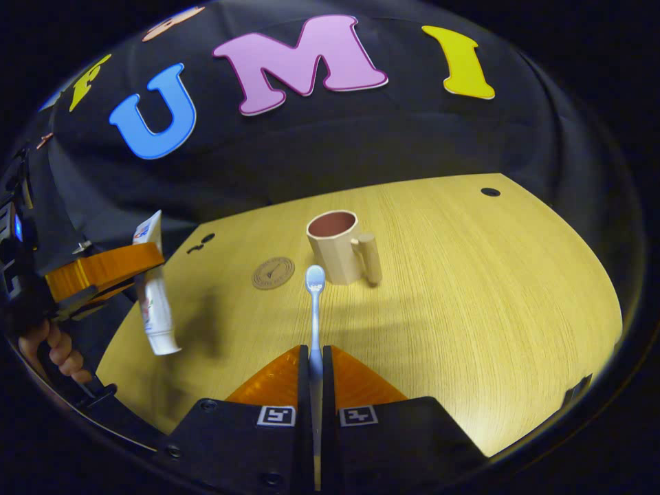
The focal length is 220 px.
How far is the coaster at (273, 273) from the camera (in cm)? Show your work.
Real size ≈ 9.0 cm
Edge pixels: (253, 283), (293, 263)
Size in the image = sqrt((293 - 253)^2 + (283 - 263)^2) = 45 px
Distance = focal length * real size / size in the image = 220 * 9.0 / 45 = 44.0 cm
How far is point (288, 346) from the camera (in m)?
0.28
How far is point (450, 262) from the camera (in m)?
0.29
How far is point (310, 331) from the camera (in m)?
0.28
